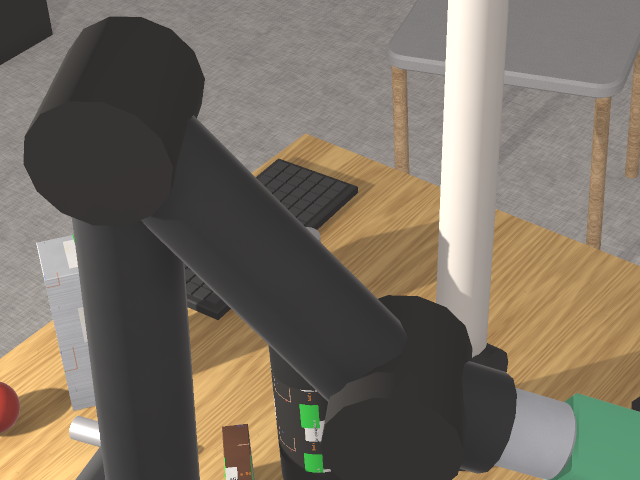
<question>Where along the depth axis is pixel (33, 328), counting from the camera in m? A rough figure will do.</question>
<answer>Its depth is about 2.9 m.</answer>
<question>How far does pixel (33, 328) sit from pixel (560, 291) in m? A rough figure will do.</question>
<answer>It comes to 1.4 m.</answer>
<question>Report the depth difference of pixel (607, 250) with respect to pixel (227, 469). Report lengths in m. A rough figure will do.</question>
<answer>1.5 m, approximately.</answer>
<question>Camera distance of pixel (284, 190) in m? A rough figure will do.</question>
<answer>Somewhere near 2.0 m.</answer>
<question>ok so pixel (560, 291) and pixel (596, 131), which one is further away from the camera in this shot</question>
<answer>Farther: pixel (596, 131)</answer>
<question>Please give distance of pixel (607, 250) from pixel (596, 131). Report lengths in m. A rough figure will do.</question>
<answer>Approximately 0.4 m.</answer>
